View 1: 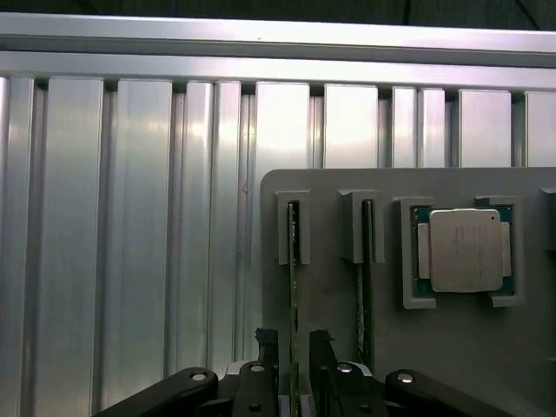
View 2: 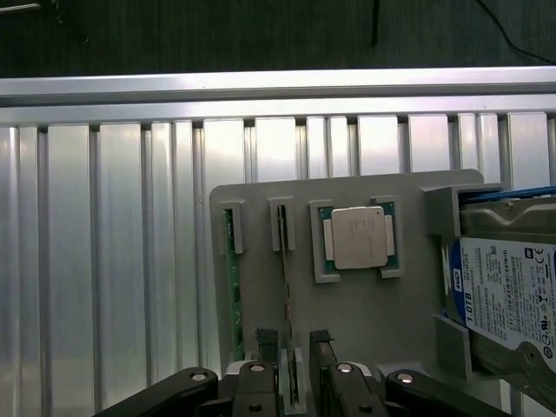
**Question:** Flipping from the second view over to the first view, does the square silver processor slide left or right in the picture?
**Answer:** Right.

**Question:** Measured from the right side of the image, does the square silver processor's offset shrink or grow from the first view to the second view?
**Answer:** Grow.

